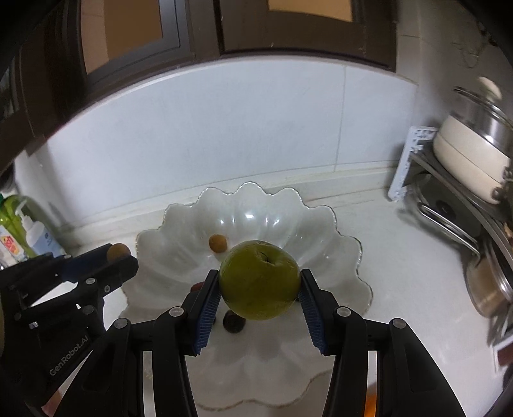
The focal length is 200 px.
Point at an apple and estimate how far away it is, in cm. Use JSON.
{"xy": [259, 277], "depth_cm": 9.5}
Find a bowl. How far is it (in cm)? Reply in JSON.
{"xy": [268, 364], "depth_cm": 16.5}
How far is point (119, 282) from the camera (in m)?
0.106
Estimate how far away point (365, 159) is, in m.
0.332
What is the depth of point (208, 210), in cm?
28.6
